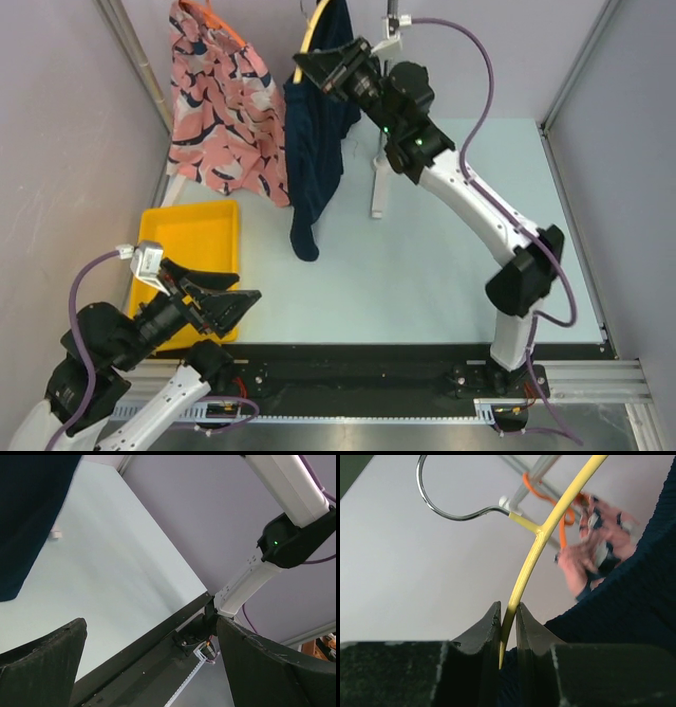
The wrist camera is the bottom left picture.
Q1. Operator question: is the navy hem at (x=7, y=524) to the gripper's left in this view? (Y/N)
A1. Y

Q2. Forward gap along the tool axis between gripper tips and the navy hem at (x=7, y=524)? Tell me briefly.
A2. That'd be 7.9 inches.

